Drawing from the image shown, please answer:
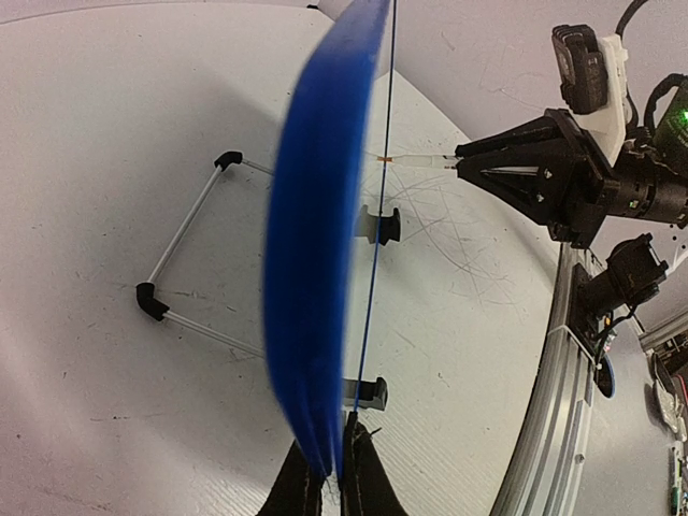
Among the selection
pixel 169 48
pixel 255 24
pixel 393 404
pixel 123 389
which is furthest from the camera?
pixel 255 24

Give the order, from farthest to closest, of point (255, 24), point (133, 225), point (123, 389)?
point (255, 24) → point (133, 225) → point (123, 389)

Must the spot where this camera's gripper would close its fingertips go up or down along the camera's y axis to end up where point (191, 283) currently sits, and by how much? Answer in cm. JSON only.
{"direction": "up", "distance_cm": 3.1}

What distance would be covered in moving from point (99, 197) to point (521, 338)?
43.5 cm

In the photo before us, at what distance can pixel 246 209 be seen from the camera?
11.16 inches

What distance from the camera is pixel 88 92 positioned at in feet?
0.863

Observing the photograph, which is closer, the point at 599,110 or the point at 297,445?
the point at 297,445

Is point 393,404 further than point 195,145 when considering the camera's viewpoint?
No

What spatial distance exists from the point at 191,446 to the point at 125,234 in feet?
0.465

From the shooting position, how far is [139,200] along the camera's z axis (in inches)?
9.37

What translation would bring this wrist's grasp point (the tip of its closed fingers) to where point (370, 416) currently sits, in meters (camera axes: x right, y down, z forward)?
(0.024, 0.063, 0.141)

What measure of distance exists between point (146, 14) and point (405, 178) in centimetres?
41.3

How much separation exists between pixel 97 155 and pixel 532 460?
45.8 cm

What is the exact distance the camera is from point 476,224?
1.510 ft

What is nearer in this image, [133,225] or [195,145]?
[133,225]

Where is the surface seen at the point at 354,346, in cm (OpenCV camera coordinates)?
(1.4, 7.0, 26.2)

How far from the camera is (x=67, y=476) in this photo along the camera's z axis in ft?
0.414

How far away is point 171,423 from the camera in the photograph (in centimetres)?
17.3

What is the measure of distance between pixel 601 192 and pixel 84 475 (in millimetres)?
333

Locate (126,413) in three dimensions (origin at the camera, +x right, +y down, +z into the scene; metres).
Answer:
(-0.113, 0.088, 0.163)

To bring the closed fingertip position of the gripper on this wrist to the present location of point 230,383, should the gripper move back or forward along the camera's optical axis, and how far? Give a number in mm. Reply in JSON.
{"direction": "forward", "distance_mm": 109}

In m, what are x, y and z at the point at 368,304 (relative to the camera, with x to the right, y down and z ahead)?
(0.027, 0.043, 0.291)

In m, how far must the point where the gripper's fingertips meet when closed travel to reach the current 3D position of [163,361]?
0.138

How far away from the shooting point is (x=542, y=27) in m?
0.494

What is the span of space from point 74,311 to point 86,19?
38.2cm

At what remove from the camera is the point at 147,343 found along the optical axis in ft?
0.625

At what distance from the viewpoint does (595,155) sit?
7.72 inches
